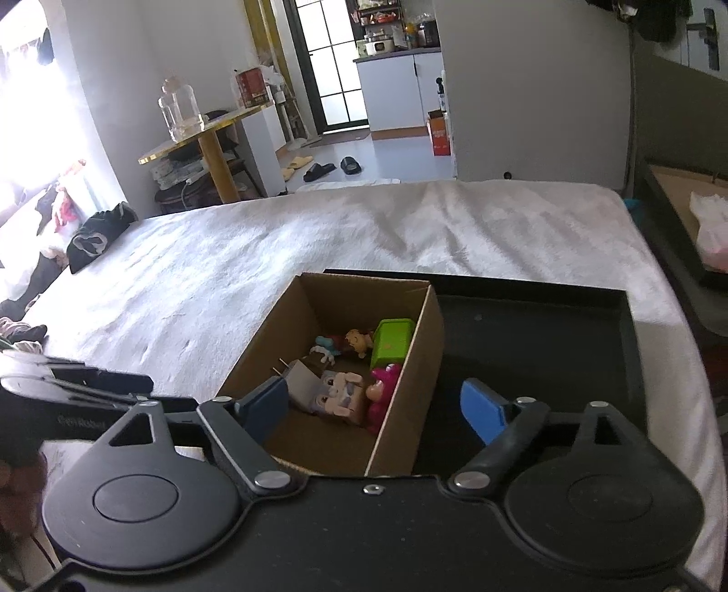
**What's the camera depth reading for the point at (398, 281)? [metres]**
Its depth is about 0.33 meters.

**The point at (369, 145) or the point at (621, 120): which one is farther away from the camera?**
It would be the point at (369, 145).

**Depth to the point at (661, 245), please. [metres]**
Close to 0.46 meters.

